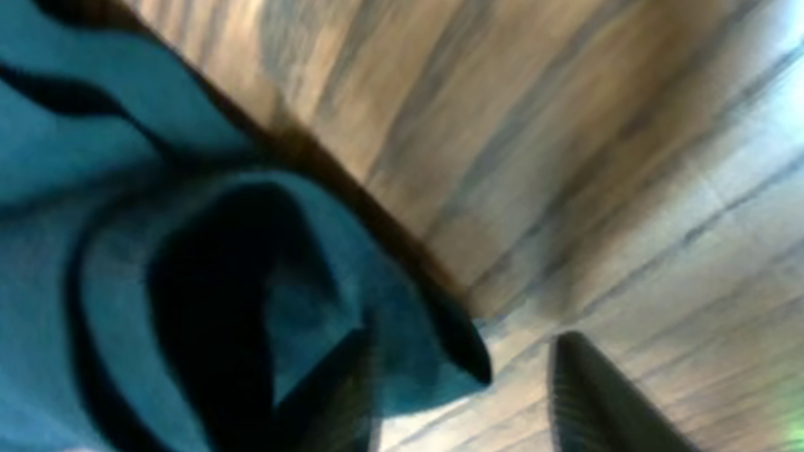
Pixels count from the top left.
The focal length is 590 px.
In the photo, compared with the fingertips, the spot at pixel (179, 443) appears lower.
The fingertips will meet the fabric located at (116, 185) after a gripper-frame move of 2.2 inches to the left, 1.0 inches up and 0.4 inches forward.
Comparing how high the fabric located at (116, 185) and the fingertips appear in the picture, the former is higher.
